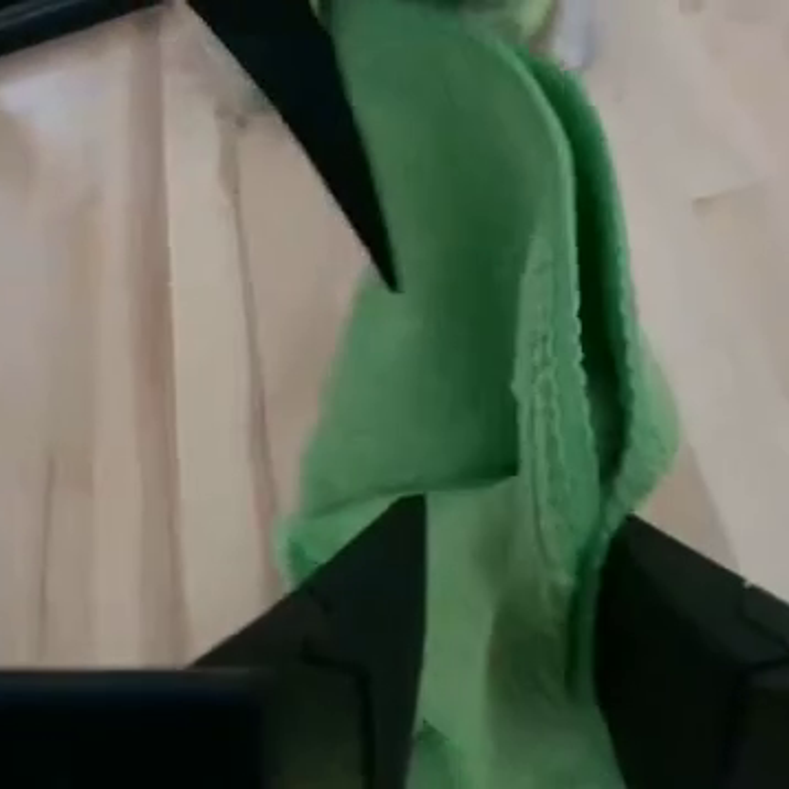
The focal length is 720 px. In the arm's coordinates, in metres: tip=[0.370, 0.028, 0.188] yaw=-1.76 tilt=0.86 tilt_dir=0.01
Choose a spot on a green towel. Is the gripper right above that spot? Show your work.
Green towel: pixel (463, 117)
Going straight down, the gripper lands at: (565, 673)
Gap right in the image ≈ 0.001 m
Gap up in the image ≈ 0.060 m
Image right, in the arm's axes = (cos(yaw), sin(yaw)) = (cos(-1.76), sin(-1.76)) = (-0.188, -0.982)
Image up, in the arm's axes = (-sin(yaw), cos(yaw)) = (0.982, -0.188)
Move = gap right × image right + gap up × image up = 0.001 × (-0.188, -0.982) + 0.060 × (0.982, -0.188) = (0.059, -0.012) m
New position = tip + move = (0.370, 0.028) + (0.059, -0.012) = (0.429, 0.016) m
Distance to move = √(0.059² + (-0.012)²) = 0.060 m
Lined up (within 0.02 m)? 0.060 ≥ 0.02, so no
